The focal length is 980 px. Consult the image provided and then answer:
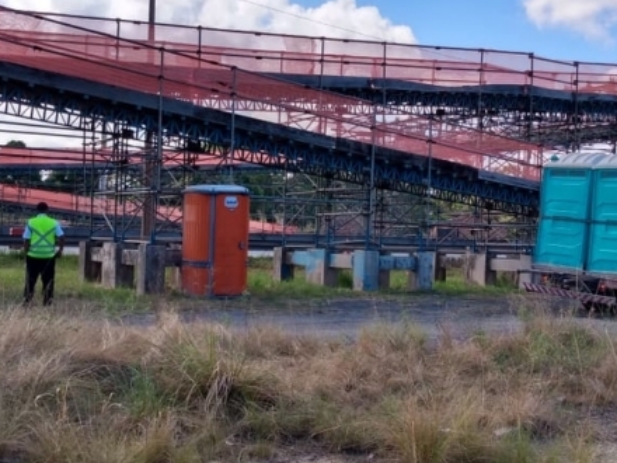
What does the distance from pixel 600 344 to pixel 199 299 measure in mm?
7915

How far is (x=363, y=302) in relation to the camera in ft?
56.9

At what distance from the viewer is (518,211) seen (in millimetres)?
26023

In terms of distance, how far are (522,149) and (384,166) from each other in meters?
4.05

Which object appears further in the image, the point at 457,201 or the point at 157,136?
the point at 457,201

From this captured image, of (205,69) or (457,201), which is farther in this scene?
(457,201)

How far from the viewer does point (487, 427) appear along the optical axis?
7.04 metres

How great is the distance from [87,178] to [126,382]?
17914 millimetres

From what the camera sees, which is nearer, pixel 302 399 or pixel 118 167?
pixel 302 399

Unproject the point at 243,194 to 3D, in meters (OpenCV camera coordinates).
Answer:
(-1.14, -0.65, 17.21)

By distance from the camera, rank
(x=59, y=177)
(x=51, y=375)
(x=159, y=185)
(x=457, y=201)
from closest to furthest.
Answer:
(x=51, y=375)
(x=159, y=185)
(x=457, y=201)
(x=59, y=177)

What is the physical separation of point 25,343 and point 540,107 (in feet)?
80.5

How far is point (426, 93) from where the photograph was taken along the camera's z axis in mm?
28079

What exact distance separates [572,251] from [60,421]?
12223mm

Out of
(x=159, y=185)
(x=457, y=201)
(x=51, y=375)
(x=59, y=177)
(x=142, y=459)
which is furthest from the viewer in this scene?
(x=59, y=177)

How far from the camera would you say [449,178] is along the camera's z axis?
77.2 feet

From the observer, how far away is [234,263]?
17.1 meters

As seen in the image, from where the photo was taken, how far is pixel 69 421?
6.52 m

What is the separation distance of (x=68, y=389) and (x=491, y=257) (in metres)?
17.8

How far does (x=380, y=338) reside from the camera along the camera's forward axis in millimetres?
9653

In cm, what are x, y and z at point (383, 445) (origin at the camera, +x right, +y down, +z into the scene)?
(52, 148, 683)

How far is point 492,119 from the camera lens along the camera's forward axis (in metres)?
31.6

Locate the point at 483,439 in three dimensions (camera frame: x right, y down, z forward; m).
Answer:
(1.15, 1.37, 6.51)
